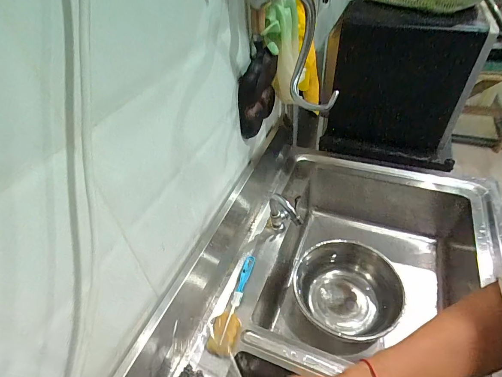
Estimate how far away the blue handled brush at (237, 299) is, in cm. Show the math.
Edges: (250, 255), (220, 345)
Physical size across the view ≈ 19.6 cm
Size in pixels = √((250 − 220)² + (345 − 255)²) = 95 px
Focal length ≈ 310 px
Distance from the camera = focal length × physical size / size in pixels = 310 × 19.6 / 95 = 64.0 cm
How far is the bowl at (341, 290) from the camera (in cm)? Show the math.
Edges: (293, 290), (405, 291)
Physical size across the view ≈ 28.5 cm
Size in pixels = √((405 − 293)² + (291 − 290)²) = 112 px
Distance from the camera = focal length × physical size / size in pixels = 310 × 28.5 / 112 = 78.9 cm
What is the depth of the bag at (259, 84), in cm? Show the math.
Edges: (258, 41), (252, 137)
Physical size across the view ≈ 22.5 cm
Size in pixels = √((258 − 252)² + (137 − 41)²) = 96 px
Distance from the camera = focal length × physical size / size in pixels = 310 × 22.5 / 96 = 72.7 cm
